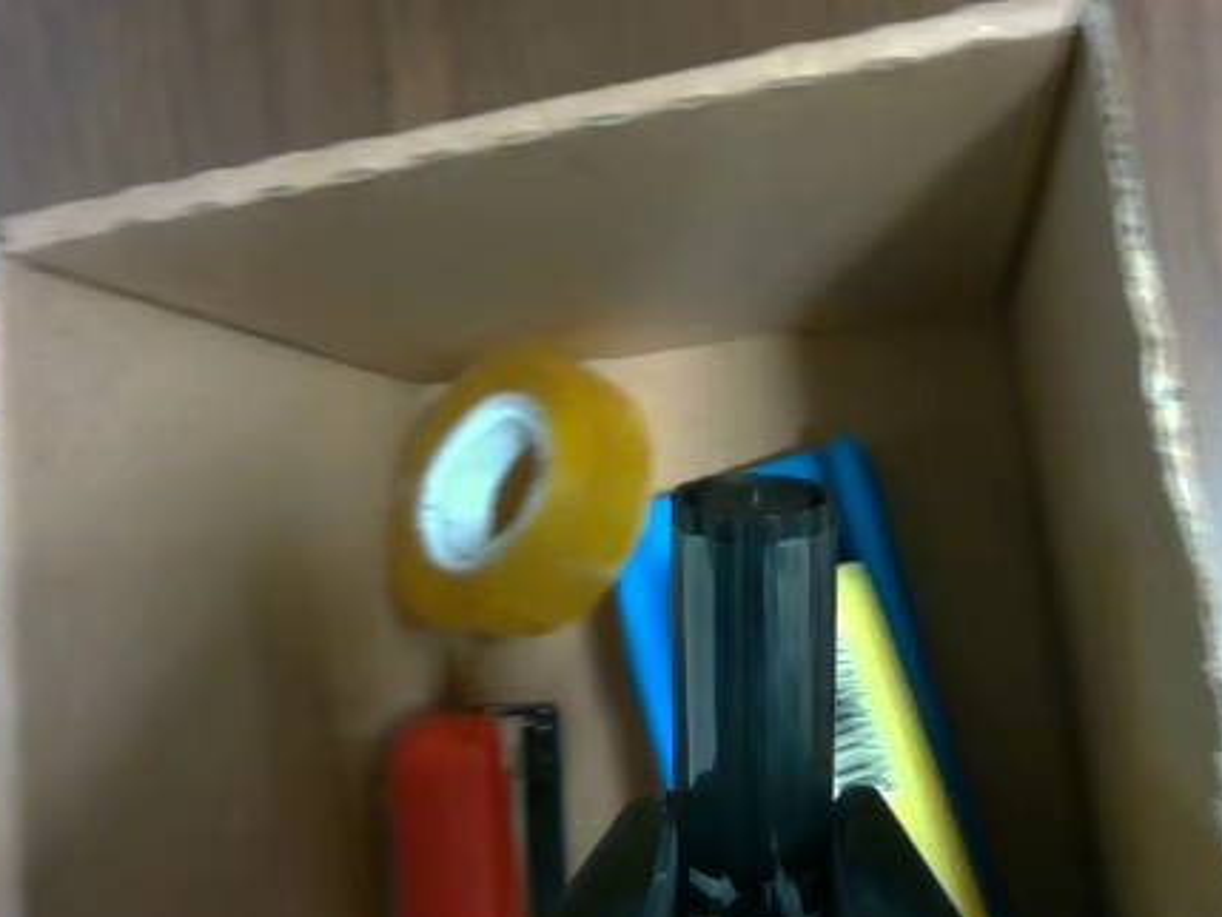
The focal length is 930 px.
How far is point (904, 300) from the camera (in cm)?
17.7
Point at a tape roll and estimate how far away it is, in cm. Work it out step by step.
Pixel: (528, 457)
Opposite edges: (499, 634), (546, 353)
Apparent span = √((546 − 499)² + (634 − 353)²) = 285 px
Actual span ≈ 5.5 cm
Distance from the camera = focal length × actual span / apparent span = 930 × 5.5 / 285 = 17.9 cm
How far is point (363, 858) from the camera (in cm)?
17.2
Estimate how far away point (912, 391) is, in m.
0.188
